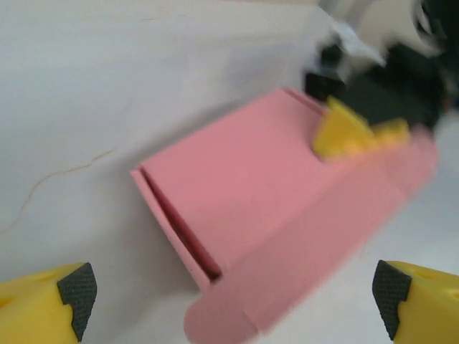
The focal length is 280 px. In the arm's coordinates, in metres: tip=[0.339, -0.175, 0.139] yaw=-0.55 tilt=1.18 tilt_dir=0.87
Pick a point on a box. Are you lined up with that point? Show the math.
Box: pixel (251, 208)
Where the gripper would land if lowered vertically: (187, 324)
Gap right in the image ~ 0.033 m
Gap up in the image ~ 0.071 m
Image right, in the arm's axes = (cos(yaw), sin(yaw)) = (cos(-0.55), sin(-0.55)) = (0.853, -0.523)
Image up, in the arm's axes = (-sin(yaw), cos(yaw)) = (0.523, 0.853)
Move = gap right * image right + gap up * image up = 0.033 * (0.853, -0.523) + 0.071 * (0.523, 0.853) = (0.065, 0.043) m
Target = tip + move = (0.339, -0.175) + (0.065, 0.043) = (0.404, -0.132) m
Length of the move = sqrt(0.065**2 + 0.043**2) = 0.078 m
Lined up (within 0.02 m)? 0.078 >= 0.02, so no
